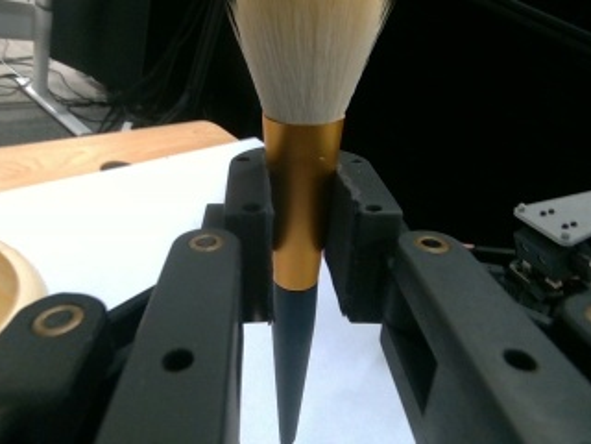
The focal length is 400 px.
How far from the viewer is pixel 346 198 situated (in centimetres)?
9.7

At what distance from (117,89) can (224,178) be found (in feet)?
5.333

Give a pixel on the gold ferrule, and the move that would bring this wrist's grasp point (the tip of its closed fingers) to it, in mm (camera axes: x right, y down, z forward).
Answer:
(301,198), offset (3, -1, -2)

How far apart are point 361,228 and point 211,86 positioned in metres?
1.630

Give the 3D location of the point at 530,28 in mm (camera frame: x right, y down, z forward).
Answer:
(603, -496, 1056)

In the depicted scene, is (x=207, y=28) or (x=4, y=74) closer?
(x=207, y=28)

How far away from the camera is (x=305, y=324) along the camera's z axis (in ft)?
0.417

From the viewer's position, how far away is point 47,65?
1686 mm

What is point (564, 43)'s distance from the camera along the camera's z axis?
40.74 inches

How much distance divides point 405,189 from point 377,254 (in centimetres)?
125.2

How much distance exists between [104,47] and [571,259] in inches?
75.69

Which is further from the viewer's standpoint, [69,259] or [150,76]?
[150,76]

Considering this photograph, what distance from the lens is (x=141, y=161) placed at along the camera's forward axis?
514 millimetres

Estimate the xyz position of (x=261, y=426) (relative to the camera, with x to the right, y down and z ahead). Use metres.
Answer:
(-0.024, 0.141, 0.276)

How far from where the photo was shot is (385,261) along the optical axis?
0.089 meters

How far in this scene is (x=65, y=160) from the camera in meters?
0.454

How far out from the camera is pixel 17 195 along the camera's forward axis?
0.353 meters

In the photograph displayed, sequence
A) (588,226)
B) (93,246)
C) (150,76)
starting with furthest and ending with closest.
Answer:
(150,76), (93,246), (588,226)
